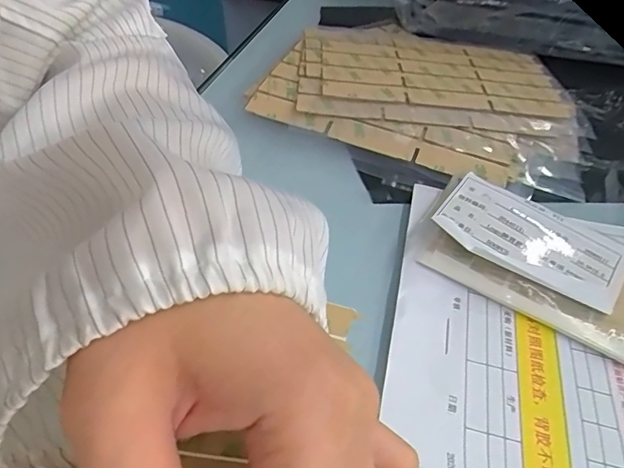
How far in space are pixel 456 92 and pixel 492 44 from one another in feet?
0.34

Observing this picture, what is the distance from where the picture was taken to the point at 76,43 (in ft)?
0.82

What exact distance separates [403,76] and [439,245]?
161mm

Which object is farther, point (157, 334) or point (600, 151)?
point (600, 151)

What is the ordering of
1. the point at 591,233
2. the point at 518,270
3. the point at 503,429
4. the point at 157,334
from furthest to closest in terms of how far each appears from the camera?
the point at 591,233 → the point at 518,270 → the point at 503,429 → the point at 157,334

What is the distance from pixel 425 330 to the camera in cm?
24.2

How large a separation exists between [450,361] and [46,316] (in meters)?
0.18

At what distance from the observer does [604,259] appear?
26.8 cm

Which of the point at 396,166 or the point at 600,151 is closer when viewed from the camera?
the point at 396,166

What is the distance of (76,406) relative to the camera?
4.32 inches

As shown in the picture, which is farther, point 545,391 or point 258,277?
point 545,391

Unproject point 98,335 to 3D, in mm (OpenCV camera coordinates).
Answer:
(-49, 23, 113)

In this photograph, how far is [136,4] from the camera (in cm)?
28.6

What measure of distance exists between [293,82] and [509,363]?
240 millimetres

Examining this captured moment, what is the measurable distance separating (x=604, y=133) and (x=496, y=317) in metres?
0.35

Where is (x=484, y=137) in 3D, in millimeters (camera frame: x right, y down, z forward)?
(117, -65, 337)

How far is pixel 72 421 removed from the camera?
0.11 m

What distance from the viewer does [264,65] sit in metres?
0.88

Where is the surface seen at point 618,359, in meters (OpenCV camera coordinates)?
(0.148, 0.061, 0.240)

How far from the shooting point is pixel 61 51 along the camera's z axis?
25.0 centimetres

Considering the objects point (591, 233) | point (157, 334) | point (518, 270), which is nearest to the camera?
point (157, 334)

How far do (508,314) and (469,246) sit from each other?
4.0 centimetres

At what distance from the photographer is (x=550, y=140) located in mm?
349
